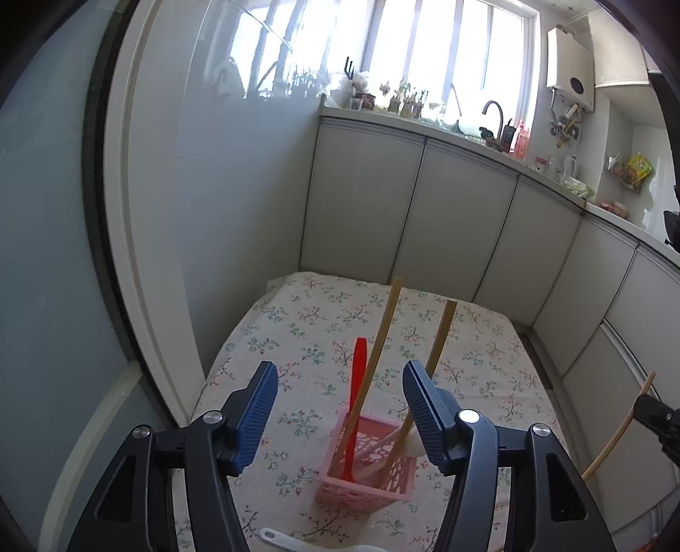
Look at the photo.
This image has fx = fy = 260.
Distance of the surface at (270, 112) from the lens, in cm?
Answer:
Roughly 48.4 centimetres from the viewpoint.
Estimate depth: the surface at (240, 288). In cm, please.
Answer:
Somewhere near 63.7 centimetres.
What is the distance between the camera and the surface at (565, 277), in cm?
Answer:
87.7 centimetres or so.
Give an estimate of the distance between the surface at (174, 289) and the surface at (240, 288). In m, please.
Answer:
They're about 0.437 metres apart.
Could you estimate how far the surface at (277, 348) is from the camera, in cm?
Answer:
About 40.7 centimetres from the camera.
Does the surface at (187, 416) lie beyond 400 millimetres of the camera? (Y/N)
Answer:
N
